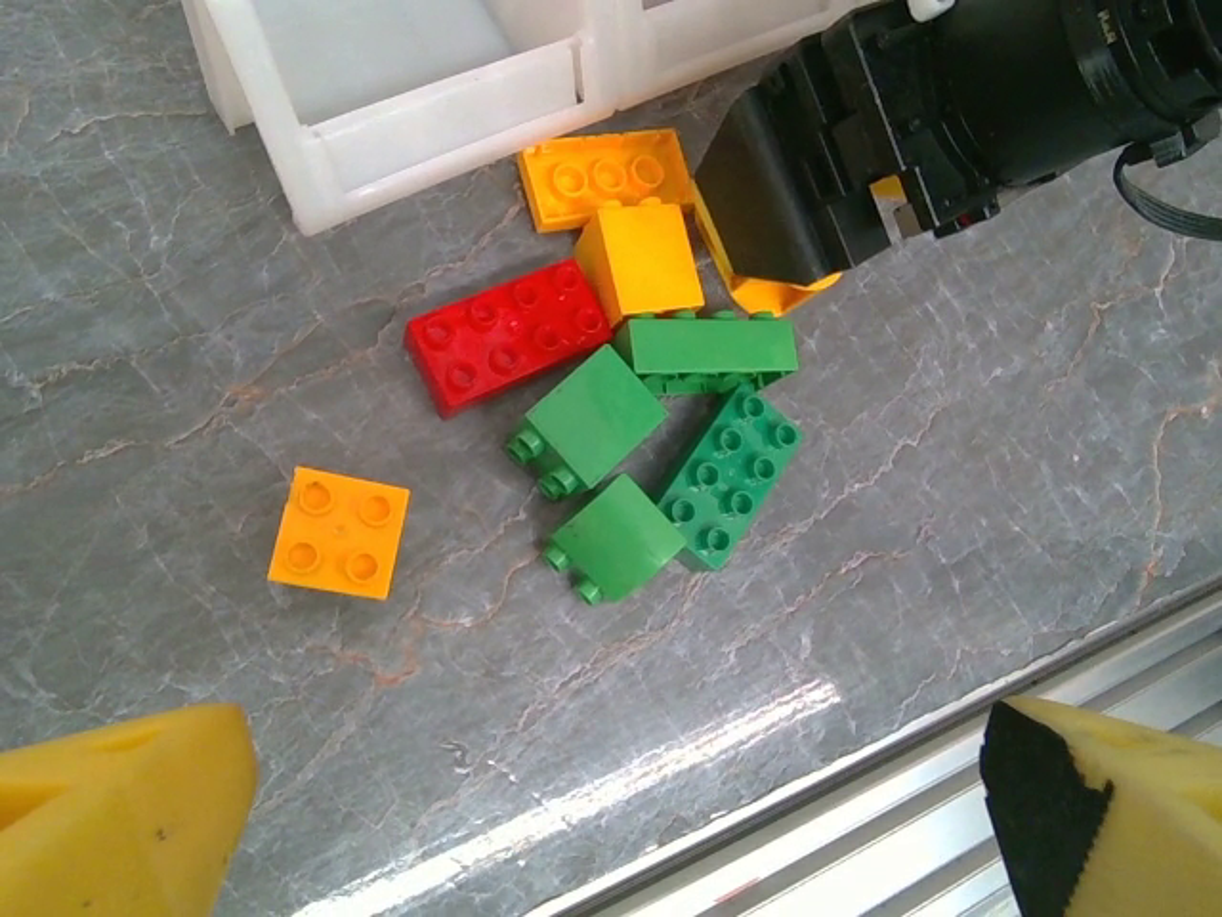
**To increase the gap between the orange square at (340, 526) and the green brick at (569, 440) by moving only the orange square, do I sweep it left or right in the image?**
left

**Which way would you flick the green brick at (569, 440), left or right from the camera's view, to shrink its gap to the orange square?**
left

